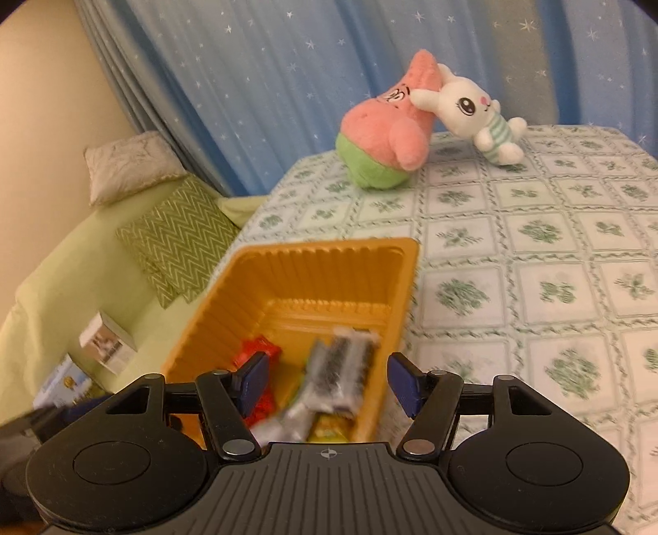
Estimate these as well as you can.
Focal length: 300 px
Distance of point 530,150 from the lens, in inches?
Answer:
16.4 in, roughly.
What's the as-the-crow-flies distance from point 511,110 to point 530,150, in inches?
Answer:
Approximately 7.6 in.
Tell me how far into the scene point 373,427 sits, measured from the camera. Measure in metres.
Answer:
Estimated at 0.168 m.
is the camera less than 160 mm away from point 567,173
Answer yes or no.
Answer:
no
